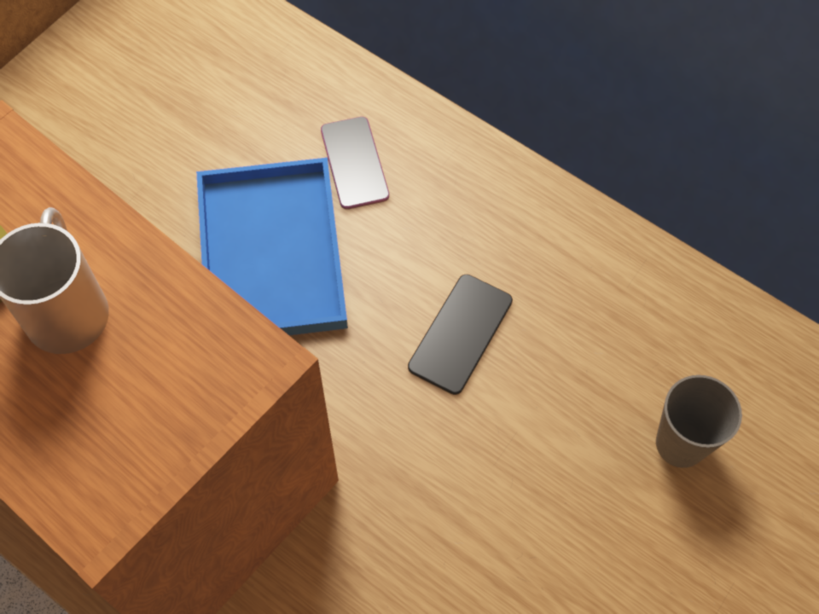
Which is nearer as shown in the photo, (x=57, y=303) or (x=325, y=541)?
(x=57, y=303)

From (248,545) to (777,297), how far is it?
1009 mm

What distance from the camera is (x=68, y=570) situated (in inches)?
51.00

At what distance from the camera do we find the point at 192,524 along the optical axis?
1.022m

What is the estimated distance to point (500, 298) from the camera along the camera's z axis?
1449mm

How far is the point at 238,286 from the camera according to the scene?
146.0 cm

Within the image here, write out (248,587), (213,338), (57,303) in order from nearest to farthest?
(57,303)
(213,338)
(248,587)

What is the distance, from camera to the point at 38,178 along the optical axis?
1102 mm

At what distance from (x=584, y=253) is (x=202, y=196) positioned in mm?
520

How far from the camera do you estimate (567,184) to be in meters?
1.537

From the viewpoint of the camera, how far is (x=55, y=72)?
1.618m

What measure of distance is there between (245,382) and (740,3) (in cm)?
81.1

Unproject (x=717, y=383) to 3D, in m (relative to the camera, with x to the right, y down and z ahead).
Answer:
(0.357, 0.089, 1.285)

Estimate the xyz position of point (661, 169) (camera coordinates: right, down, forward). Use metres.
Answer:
(0.395, -0.216, 1.737)

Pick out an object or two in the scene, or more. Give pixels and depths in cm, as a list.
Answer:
- phone [460, 334]: 142.5 cm
- mug [42, 275]: 102.7 cm

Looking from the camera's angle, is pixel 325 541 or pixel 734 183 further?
pixel 734 183

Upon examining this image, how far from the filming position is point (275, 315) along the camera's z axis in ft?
4.727

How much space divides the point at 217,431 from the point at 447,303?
1.714 feet
